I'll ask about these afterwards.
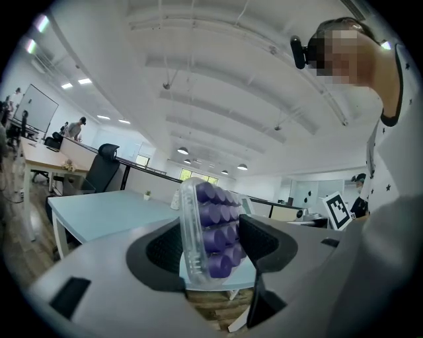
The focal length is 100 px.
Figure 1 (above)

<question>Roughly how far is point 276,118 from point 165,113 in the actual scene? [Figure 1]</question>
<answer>14.4 ft.</answer>
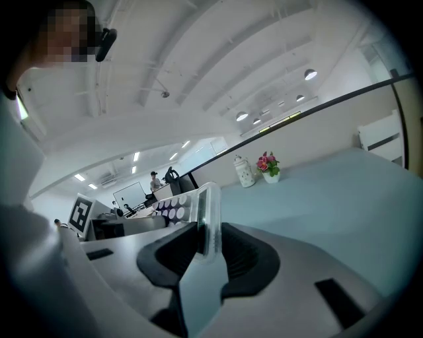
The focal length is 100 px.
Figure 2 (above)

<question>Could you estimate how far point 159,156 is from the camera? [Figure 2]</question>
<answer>16.8 ft.</answer>
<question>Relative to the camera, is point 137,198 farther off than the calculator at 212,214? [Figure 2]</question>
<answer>Yes.</answer>
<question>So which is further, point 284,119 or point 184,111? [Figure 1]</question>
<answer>Point 184,111.</answer>
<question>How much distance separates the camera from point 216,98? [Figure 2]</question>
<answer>11.8 ft.</answer>
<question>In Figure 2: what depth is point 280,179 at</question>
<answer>1.4 ft.</answer>
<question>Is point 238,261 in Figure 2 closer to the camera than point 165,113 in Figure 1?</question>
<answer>Yes.</answer>
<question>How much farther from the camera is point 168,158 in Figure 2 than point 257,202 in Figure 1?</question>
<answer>14.6 ft.</answer>
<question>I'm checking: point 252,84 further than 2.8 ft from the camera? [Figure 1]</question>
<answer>Yes.</answer>
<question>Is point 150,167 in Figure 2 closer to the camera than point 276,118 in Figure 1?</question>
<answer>No.</answer>
